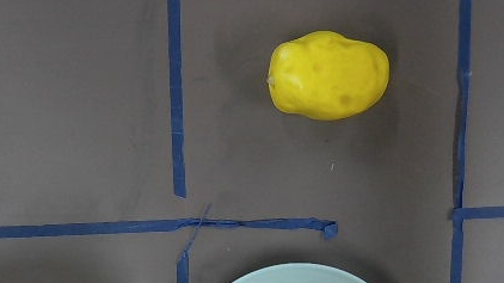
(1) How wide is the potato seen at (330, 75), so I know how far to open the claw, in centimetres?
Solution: Just about 6.4 centimetres.
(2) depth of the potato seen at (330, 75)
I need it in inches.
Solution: Maybe 15.6 inches.
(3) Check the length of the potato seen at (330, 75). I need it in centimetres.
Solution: 9.0 centimetres.
